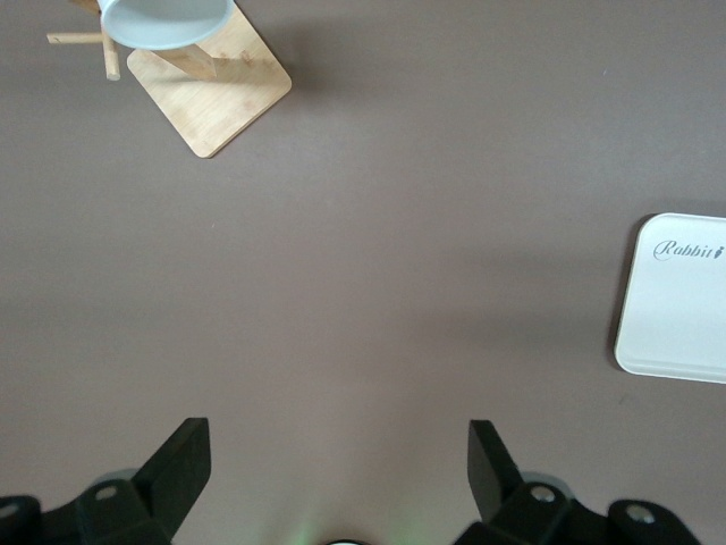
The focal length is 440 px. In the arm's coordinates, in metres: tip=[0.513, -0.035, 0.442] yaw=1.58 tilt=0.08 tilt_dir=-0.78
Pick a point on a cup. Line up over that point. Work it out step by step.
Cup: at (154, 25)
Spot straight below the gripper: (379, 274)
Offset right in the image ≈ -0.158 m
Offset up in the image ≈ 0.228 m
Image right, in the arm's axes = (cos(yaw), sin(yaw)) = (cos(1.58), sin(1.58)) = (-0.009, 1.000)
Image up, in the arm's axes = (-sin(yaw), cos(yaw)) = (-1.000, -0.009)
Move = offset right × image right + offset up × image up = -0.158 × (-0.009, 1.000) + 0.228 × (-1.000, -0.009) = (-0.227, -0.160) m
Target = tip + move = (0.513, -0.035) + (-0.227, -0.160) = (0.286, -0.195) m
Distance to move = √((-0.227)² + (-0.160)²) = 0.278 m
Lined up already (within 0.02 m)? 0.278 ≥ 0.02, so no
